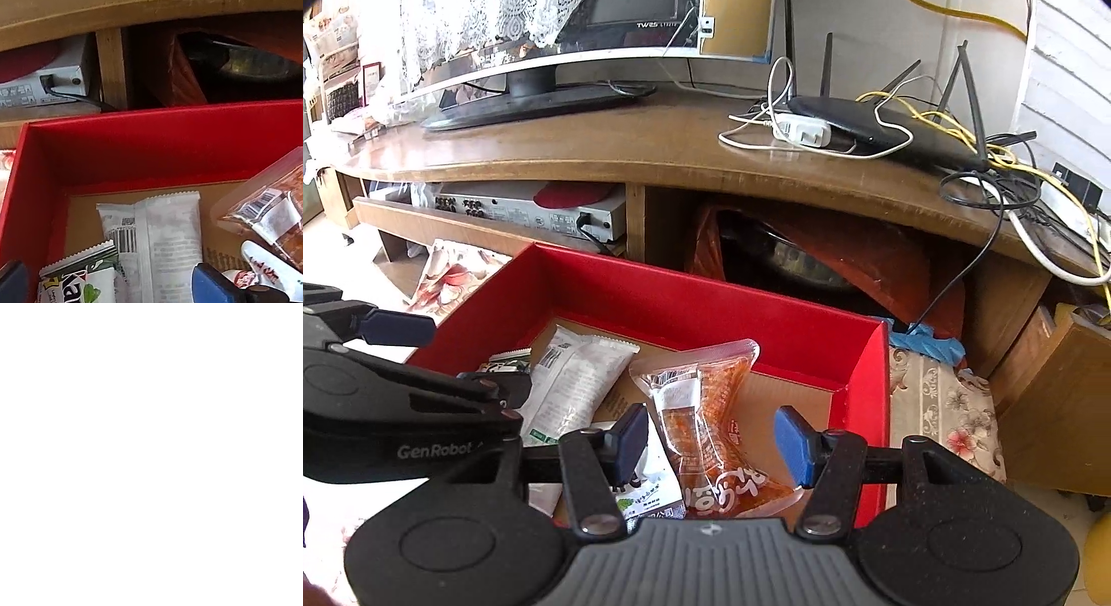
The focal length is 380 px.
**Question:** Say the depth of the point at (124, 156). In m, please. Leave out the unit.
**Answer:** 0.265

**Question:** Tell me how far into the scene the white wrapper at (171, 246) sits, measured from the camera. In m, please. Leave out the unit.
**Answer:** 0.221

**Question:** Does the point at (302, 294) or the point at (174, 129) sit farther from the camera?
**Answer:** point at (174, 129)

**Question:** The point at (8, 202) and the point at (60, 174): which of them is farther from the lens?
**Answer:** point at (60, 174)

